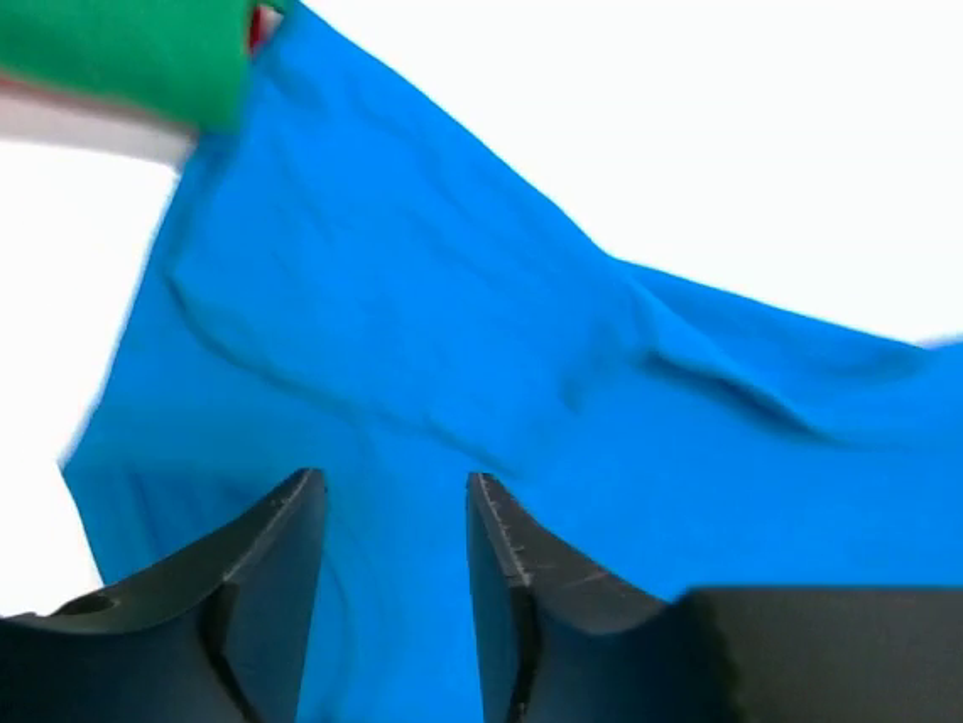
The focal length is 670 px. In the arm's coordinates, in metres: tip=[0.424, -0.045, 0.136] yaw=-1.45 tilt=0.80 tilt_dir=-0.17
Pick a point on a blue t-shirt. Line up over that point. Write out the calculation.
Blue t-shirt: at (367, 308)
Going straight down, the gripper lands at: (321, 417)
Error right in the image ≈ 0.019 m
Error up in the image ≈ 0.043 m
Image right, in the arm's axes = (cos(yaw), sin(yaw)) = (cos(-1.45), sin(-1.45)) = (0.121, -0.993)
Image up, in the arm's axes = (-sin(yaw), cos(yaw)) = (0.993, 0.121)
Move = error right × image right + error up × image up = 0.019 × (0.121, -0.993) + 0.043 × (0.993, 0.121) = (0.045, -0.014) m
Target = tip + move = (0.424, -0.045) + (0.045, -0.014) = (0.469, -0.059) m
Distance to move = √(0.045² + (-0.014)²) = 0.047 m
Lined up already (within 0.02 m)? 0.047 ≥ 0.02, so no
